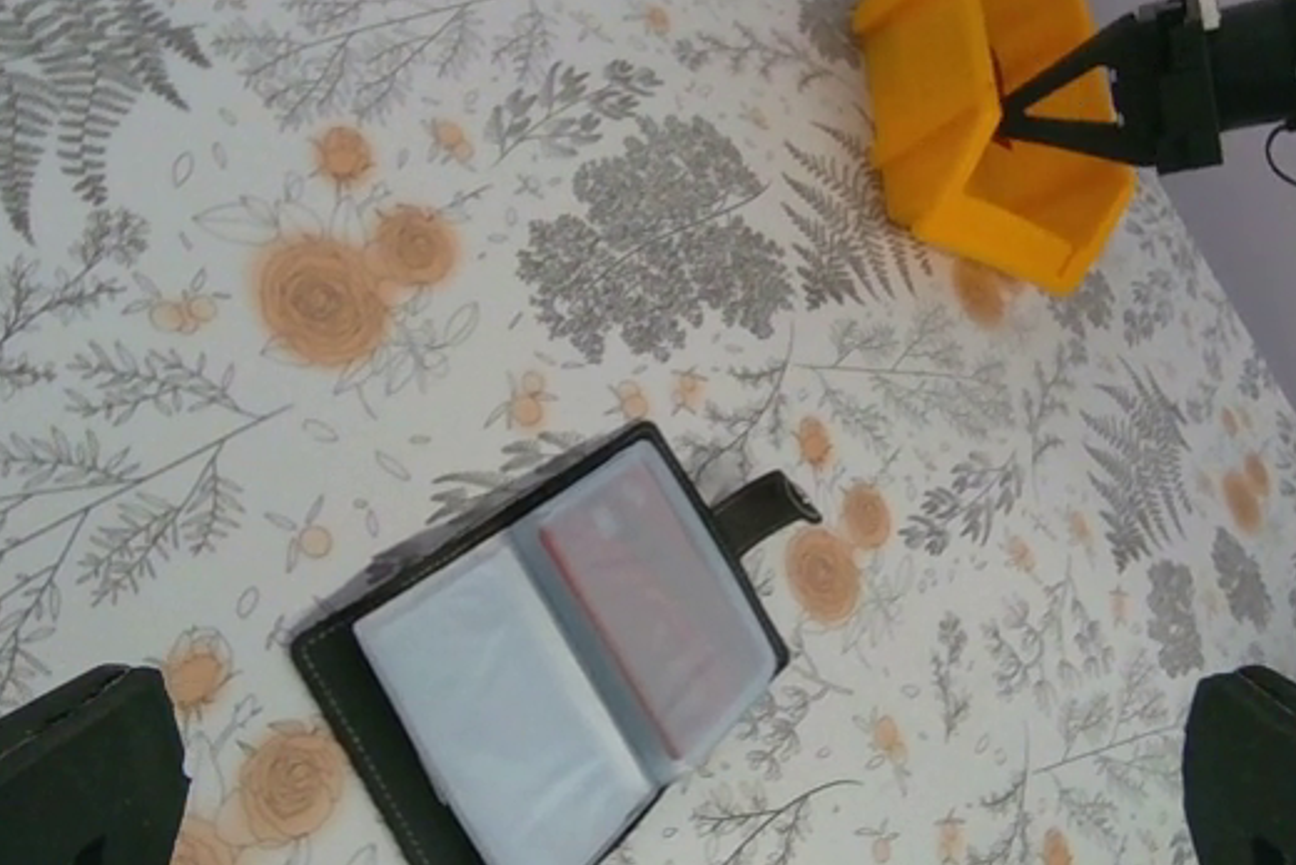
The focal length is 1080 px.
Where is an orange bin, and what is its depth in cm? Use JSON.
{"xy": [958, 173], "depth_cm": 50.5}
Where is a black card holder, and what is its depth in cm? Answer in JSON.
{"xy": [766, 504], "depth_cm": 40.5}
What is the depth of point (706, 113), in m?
0.493
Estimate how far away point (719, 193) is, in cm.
47.9
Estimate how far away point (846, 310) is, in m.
0.503
